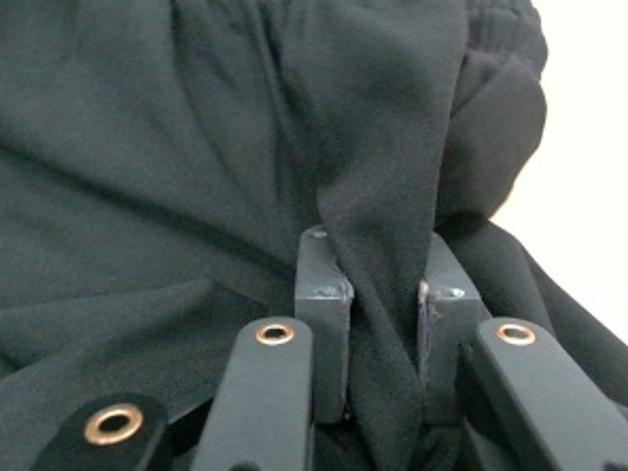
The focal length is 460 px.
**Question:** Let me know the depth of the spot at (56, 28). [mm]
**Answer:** 133 millimetres.

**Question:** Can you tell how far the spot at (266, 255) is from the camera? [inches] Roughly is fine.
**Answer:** It's roughly 4 inches from the lens.

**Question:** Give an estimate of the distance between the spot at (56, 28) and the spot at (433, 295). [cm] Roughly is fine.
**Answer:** ~13 centimetres

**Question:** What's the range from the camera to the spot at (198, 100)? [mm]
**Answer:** Estimated at 125 millimetres.

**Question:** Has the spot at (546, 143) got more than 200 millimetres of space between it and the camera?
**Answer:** No.

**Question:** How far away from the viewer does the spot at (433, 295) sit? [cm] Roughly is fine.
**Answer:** The spot at (433, 295) sits about 8 centimetres away.

